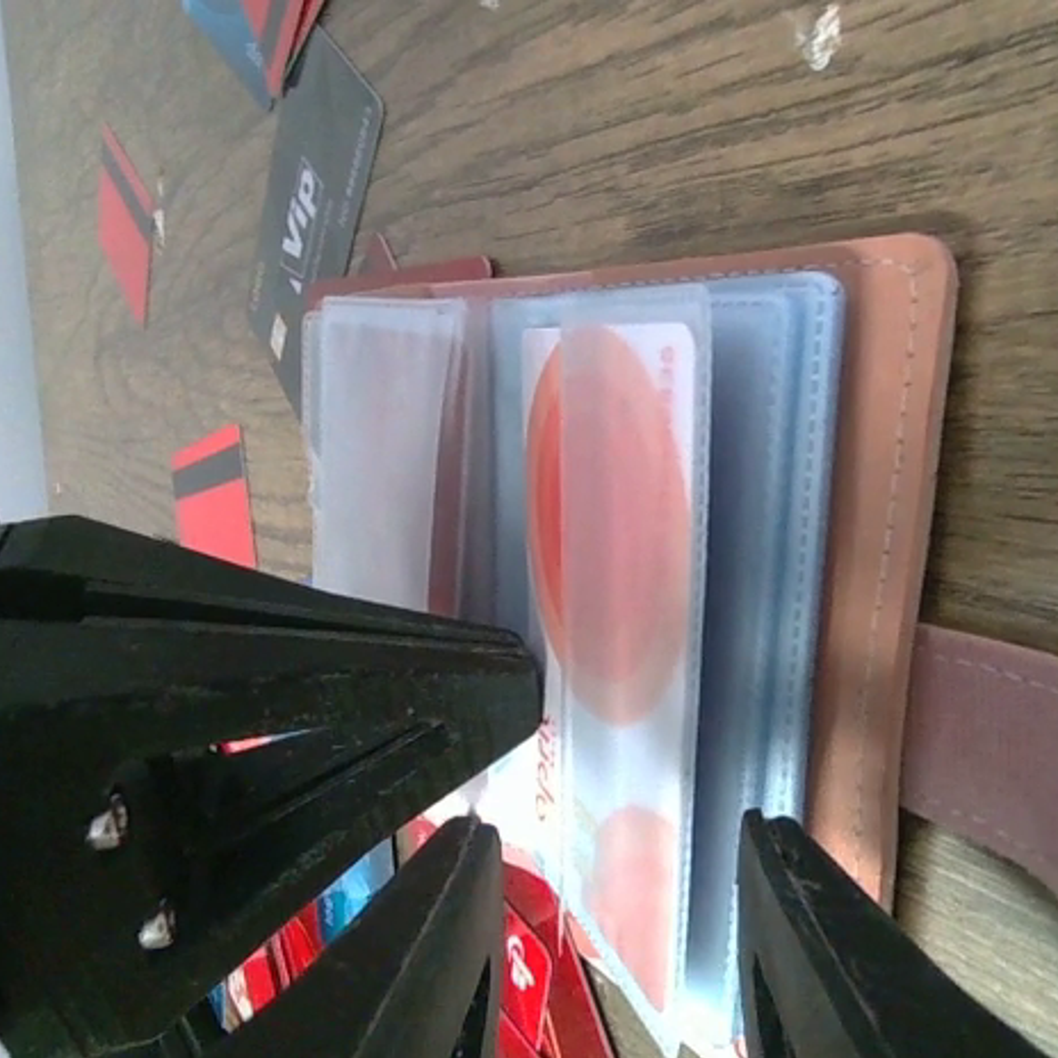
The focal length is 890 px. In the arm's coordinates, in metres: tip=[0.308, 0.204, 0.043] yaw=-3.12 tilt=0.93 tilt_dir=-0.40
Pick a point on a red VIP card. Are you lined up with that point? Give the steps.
Red VIP card: at (124, 204)
Where the gripper would land, going straight down: (730, 827)
Gap right in the picture ≈ -0.348 m
Gap up in the picture ≈ 0.148 m
Picture right, in the arm's axes = (cos(yaw), sin(yaw)) = (cos(-3.12), sin(-3.12)) = (-1.000, -0.022)
Picture up, in the arm's axes = (-sin(yaw), cos(yaw)) = (0.022, -1.000)
Move = gap right · picture right + gap up · picture up = -0.348 · (-1.000, -0.022) + 0.148 · (0.022, -1.000) = (0.351, -0.140) m
New position = tip + move = (0.308, 0.204) + (0.351, -0.140) = (0.659, 0.064) m
Distance to move = √(0.351² + (-0.140)²) = 0.378 m
Lined up (within 0.02 m)? 0.378 ≥ 0.02, so no
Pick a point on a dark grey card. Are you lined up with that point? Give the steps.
Dark grey card: at (327, 135)
Where the gripper would land, going straight down: (730, 827)
Gap right in the picture ≈ -0.137 m
Gap up in the picture ≈ 0.118 m
Picture right, in the arm's axes = (cos(yaw), sin(yaw)) = (cos(-3.12), sin(-3.12)) = (-1.000, -0.022)
Picture up, in the arm's axes = (-sin(yaw), cos(yaw)) = (0.022, -1.000)
Move = gap right · picture right + gap up · picture up = -0.137 · (-1.000, -0.022) + 0.118 · (0.022, -1.000) = (0.140, -0.115) m
New position = tip + move = (0.308, 0.204) + (0.140, -0.115) = (0.448, 0.089) m
Distance to move = √(0.140² + (-0.115)²) = 0.181 m
Lined up (within 0.02 m)? 0.181 ≥ 0.02, so no
